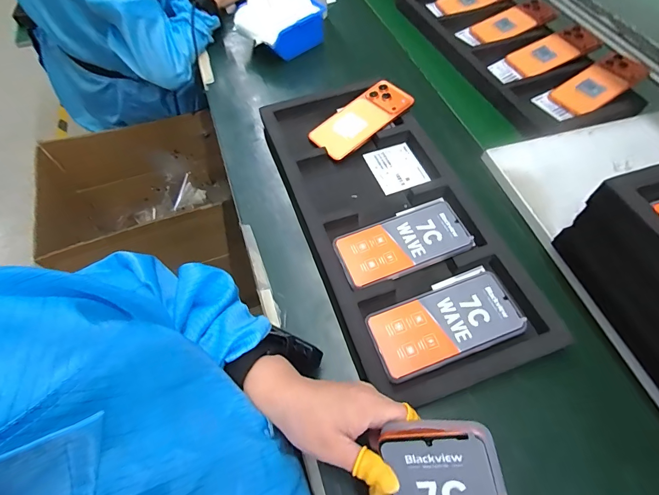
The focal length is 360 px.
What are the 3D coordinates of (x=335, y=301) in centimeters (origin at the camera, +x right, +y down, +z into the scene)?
(0.7, 6.3, 42.2)

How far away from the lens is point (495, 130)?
25.56 inches

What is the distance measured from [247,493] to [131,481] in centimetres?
8.3

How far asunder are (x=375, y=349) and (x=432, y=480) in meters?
0.153

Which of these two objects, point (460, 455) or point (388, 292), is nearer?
point (460, 455)

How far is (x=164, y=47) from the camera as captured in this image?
64.0 centimetres

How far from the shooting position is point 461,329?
0.396 meters

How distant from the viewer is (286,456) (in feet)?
0.965

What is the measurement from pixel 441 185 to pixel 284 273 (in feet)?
0.802

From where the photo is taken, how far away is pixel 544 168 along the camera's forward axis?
529 millimetres

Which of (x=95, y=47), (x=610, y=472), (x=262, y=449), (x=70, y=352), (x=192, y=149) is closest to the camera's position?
(x=70, y=352)

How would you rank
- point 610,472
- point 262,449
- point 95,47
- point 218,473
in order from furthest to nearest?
point 95,47, point 610,472, point 262,449, point 218,473

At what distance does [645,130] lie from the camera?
1.865 ft

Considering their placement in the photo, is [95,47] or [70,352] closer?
[70,352]

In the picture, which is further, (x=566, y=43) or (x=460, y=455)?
(x=566, y=43)

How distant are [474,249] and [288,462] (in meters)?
0.310

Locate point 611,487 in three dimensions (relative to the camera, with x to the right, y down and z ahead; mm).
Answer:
(264, 225, 337)

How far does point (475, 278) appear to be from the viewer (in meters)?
0.425

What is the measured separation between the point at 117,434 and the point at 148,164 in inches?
41.27

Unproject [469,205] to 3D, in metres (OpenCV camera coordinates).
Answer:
(0.189, -0.057, 0.483)

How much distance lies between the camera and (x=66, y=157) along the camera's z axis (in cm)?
95.5

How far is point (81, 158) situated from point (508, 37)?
1.077m

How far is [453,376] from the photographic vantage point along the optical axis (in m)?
0.361
